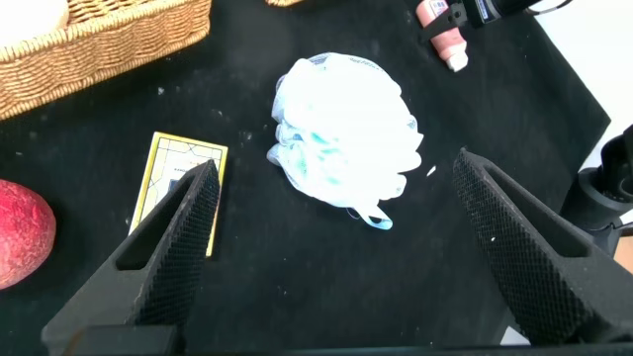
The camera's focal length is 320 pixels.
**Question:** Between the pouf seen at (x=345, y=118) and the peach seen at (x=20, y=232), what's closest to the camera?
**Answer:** The peach sits closer.

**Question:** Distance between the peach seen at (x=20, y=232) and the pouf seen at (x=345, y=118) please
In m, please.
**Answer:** The distance is about 0.226 m.

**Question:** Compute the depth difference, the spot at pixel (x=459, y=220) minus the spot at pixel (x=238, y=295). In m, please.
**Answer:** The spot at pixel (x=459, y=220) is farther by 0.126 m.

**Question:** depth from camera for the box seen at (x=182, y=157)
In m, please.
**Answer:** Depth: 0.272 m.

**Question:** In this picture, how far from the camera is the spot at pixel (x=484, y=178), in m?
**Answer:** About 0.101 m.

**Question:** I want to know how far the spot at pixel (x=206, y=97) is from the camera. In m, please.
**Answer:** Looks like 0.315 m.

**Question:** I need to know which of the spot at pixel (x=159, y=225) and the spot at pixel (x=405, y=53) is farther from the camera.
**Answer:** Looks like the spot at pixel (x=405, y=53).

